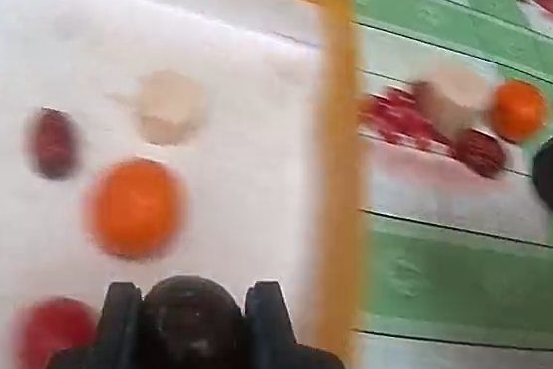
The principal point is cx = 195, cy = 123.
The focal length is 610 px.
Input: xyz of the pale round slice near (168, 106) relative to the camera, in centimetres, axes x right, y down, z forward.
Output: (-0.9, -1.6, 25.9)
